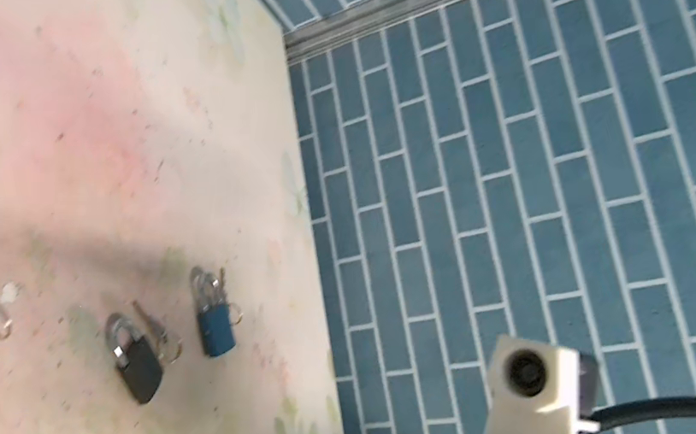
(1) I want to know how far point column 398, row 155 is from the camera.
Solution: Point column 398, row 155 sits about 85.8 centimetres away.
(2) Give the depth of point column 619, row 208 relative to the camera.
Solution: The camera is 78.1 centimetres from point column 619, row 208.
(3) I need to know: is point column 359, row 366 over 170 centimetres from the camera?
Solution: no
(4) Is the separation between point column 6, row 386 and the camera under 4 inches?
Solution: no
